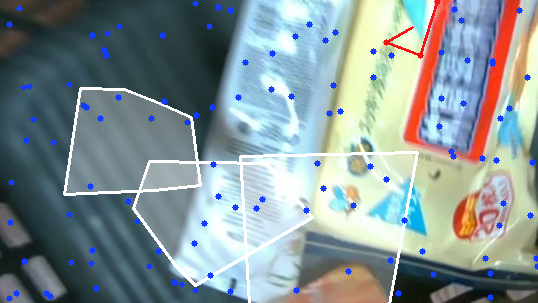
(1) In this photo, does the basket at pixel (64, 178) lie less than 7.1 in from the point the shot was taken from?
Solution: no
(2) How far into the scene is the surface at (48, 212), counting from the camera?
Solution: 11.4 in
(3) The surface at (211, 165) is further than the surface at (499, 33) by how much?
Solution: 2.1 in
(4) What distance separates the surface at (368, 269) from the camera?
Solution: 10.0 in
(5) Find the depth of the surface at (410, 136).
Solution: 9.2 in
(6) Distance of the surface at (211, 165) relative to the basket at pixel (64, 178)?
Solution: 3.8 in
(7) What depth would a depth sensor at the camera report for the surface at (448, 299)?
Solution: 9.4 in
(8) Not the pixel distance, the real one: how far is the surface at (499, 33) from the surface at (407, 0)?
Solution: 2.0 in
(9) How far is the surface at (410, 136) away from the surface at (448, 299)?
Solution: 3.7 in
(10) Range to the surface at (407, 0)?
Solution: 9.1 in
